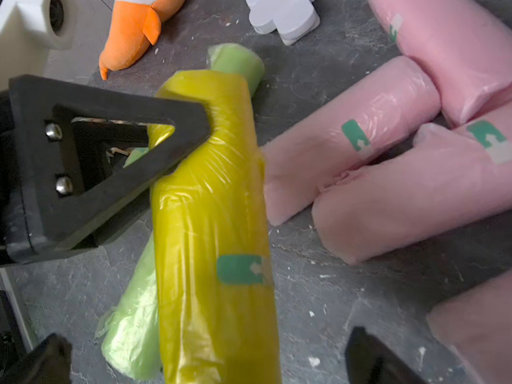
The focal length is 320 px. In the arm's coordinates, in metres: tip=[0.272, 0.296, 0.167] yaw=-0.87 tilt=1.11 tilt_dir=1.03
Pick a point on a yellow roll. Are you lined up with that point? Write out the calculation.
Yellow roll: pixel (218, 316)
Going straight down, the gripper lands at: (265, 354)
Error right in the picture: about -0.012 m
Error up in the picture: about 0.011 m
Picture right, in the arm's axes = (cos(yaw), sin(yaw)) = (cos(-0.87), sin(-0.87)) = (0.645, -0.764)
Picture up, in the arm's axes = (-sin(yaw), cos(yaw)) = (0.764, 0.645)
Move = error right * picture right + error up * picture up = -0.012 * (0.645, -0.764) + 0.011 * (0.764, 0.645) = (0.001, 0.016) m
Goal = tip + move = (0.272, 0.296) + (0.001, 0.016) = (0.273, 0.312) m
Distance to move = sqrt(0.001^2 + 0.016^2) = 0.016 m
Lined up (within 0.02 m)? 0.016 < 0.02, so yes
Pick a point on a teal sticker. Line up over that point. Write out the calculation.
Teal sticker: pixel (240, 269)
Going straight down, the gripper lands at: (265, 354)
Error right in the picture: about -0.004 m
Error up in the picture: about 0.027 m
Picture right, in the arm's axes = (cos(yaw), sin(yaw)) = (cos(-0.87), sin(-0.87)) = (0.645, -0.764)
Picture up, in the arm's axes = (-sin(yaw), cos(yaw)) = (0.764, 0.645)
Move = error right * picture right + error up * picture up = -0.004 * (0.645, -0.764) + 0.027 * (0.764, 0.645) = (0.018, 0.020) m
Goal = tip + move = (0.272, 0.296) + (0.018, 0.020) = (0.290, 0.316) m
Distance to move = sqrt(0.018^2 + 0.020^2) = 0.027 m
Lined up already (within 0.02 m)? 0.027 >= 0.02, so no
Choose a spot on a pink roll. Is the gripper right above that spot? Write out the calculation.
Pink roll: pixel (382, 109)
Going straight down, the gripper lands at: (265, 354)
Error right in the picture: about 0.060 m
Error up in the picture: about 0.131 m
Picture right, in the arm's axes = (cos(yaw), sin(yaw)) = (cos(-0.87), sin(-0.87)) = (0.645, -0.764)
Picture up, in the arm's axes = (-sin(yaw), cos(yaw)) = (0.764, 0.645)
Move = error right * picture right + error up * picture up = 0.060 * (0.645, -0.764) + 0.131 * (0.764, 0.645) = (0.139, 0.039) m
Goal = tip + move = (0.272, 0.296) + (0.139, 0.039) = (0.411, 0.335) m
Distance to move = sqrt(0.139^2 + 0.039^2) = 0.144 m
Lined up (within 0.02 m)? 0.144 >= 0.02, so no
